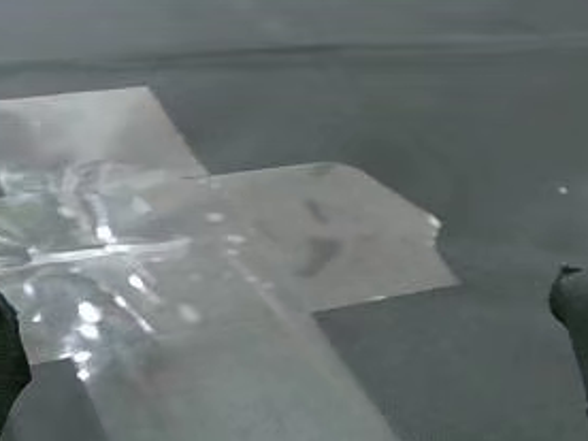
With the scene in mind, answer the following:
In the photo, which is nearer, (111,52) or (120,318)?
(120,318)

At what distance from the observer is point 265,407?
0.181 meters

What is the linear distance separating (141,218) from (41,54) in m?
0.092

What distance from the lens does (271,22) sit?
34.1cm

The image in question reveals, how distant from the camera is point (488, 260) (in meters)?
0.242

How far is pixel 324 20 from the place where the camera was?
35.4 centimetres

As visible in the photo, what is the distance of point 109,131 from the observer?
0.835ft

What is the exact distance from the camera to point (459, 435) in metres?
0.186

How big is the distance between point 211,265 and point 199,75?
99 millimetres

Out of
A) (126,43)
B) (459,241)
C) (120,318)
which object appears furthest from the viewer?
(126,43)

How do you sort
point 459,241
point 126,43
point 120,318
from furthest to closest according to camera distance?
1. point 126,43
2. point 459,241
3. point 120,318

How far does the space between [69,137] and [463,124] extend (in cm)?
13.6

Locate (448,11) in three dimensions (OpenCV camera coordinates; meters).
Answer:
(0.068, -0.091, 0.389)

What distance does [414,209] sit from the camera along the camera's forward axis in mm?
254

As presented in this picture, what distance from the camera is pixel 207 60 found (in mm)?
304

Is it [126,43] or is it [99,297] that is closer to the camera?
[99,297]

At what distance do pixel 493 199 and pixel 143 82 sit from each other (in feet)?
0.383

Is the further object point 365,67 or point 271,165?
point 365,67

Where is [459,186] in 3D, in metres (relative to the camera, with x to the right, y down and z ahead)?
(0.050, -0.010, 0.271)

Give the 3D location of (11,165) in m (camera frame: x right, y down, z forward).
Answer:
(-0.076, -0.015, 0.233)

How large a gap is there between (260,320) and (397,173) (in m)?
0.086

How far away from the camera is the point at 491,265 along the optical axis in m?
0.240
